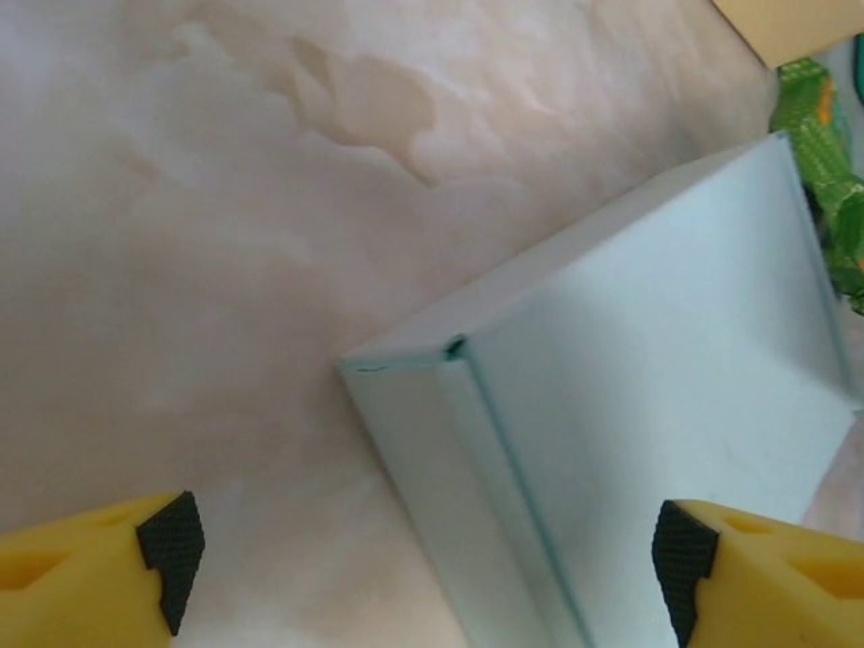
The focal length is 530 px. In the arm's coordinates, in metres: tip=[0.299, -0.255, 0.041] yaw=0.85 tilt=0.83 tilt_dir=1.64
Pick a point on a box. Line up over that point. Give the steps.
Box: at (652, 358)
Going straight down, the gripper lands at: (347, 494)
Offset right in the image ≈ 0.049 m
Offset up in the image ≈ 0.030 m
Image right, in the arm's axes = (cos(yaw), sin(yaw)) = (cos(0.85), sin(0.85)) = (0.660, 0.751)
Image up, in the arm's axes = (-sin(yaw), cos(yaw)) = (-0.751, 0.660)
Move = offset right * image right + offset up * image up = 0.049 * (0.660, 0.751) + 0.030 * (-0.751, 0.660) = (0.010, 0.057) m
New position = tip + move = (0.299, -0.255) + (0.010, 0.057) = (0.309, -0.198) m
Length of the move = sqrt(0.010^2 + 0.057^2) = 0.058 m
Lined up before the move (within 0.02 m)? 0.058 >= 0.02, so no
